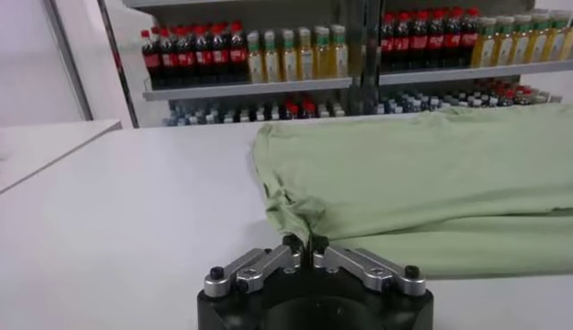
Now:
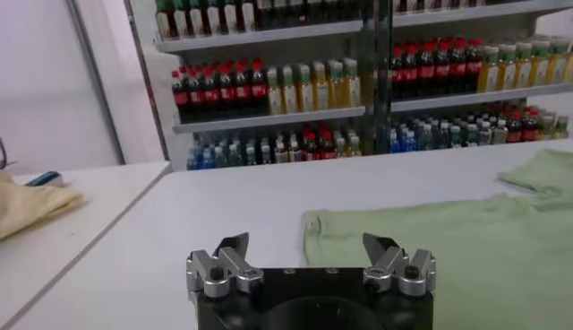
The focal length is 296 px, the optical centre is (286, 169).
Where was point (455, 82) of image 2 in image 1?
[448, 55]
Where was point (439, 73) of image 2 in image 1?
[431, 45]
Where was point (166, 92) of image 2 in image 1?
[135, 55]
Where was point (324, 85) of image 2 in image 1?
[309, 53]
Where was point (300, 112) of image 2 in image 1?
[282, 81]
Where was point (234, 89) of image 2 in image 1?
[210, 53]
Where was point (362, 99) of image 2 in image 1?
[349, 69]
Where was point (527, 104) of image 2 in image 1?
[520, 83]
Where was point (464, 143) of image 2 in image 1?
hidden
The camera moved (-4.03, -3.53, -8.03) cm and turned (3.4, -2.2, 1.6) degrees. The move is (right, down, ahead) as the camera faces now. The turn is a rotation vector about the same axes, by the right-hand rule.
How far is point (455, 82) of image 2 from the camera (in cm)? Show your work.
Match in image 1: (448, 55)
Lens distortion: small
Without the rotation = (448, 55) rotated by (-3.4, 2.2, -1.6) degrees = (456, 68)
Disparity in y = 68 - 82 = -14 px
Pixels from centre = 68 - 169 = -101 px
Depth = (focal length * move down - pixels from centre * move ahead) / disparity = (296 * (-3.53) - (-101) * (-8.03)) / (-14) = (-1044.88 - 811.03) / (-14) = -1855.91 / (-14) = 132.6 cm
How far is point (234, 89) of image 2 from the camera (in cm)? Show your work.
Match in image 1: (210, 53)
Lens distortion: small
Without the rotation = (210, 53) rotated by (-3.4, 2.2, -1.6) degrees = (221, 76)
Disparity in x = 221 - 234 = -13 px
Pixels from centre = 221 - 286 = -65 px
Depth = (focal length * move right - pixels from centre * move ahead) / disparity = (296 * (-4.03) - (-65) * (-8.03)) / (-13) = (-1192.88 - 521.95) / (-13) = -1714.83 / (-13) = 131.9 cm
